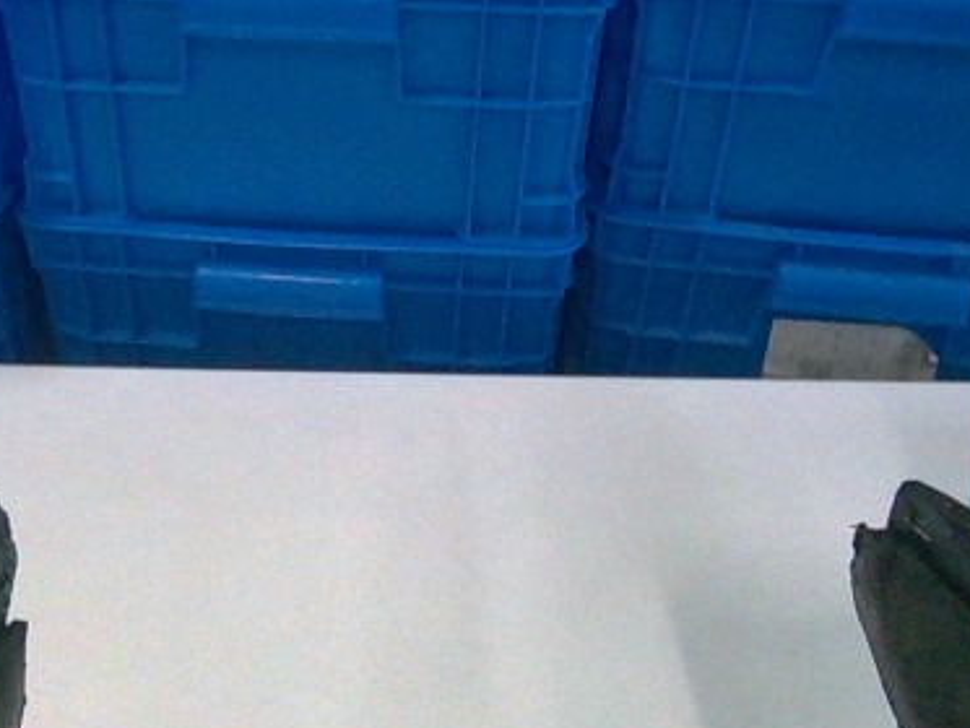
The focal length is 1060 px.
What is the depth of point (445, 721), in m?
0.377
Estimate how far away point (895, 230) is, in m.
0.589
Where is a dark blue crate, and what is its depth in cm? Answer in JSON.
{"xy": [963, 92], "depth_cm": 54.2}
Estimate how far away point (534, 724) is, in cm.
37.6
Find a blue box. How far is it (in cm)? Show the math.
Pixel: (391, 79)
Edge pixels: (6, 15), (599, 31)
Span in pixels = √((599 − 6)² + (31 − 15)²) = 593 px
True span ≈ 29.5 cm
Depth = focal length × true span ÷ span in pixels = 1060 × 29.5 ÷ 593 = 52.7 cm
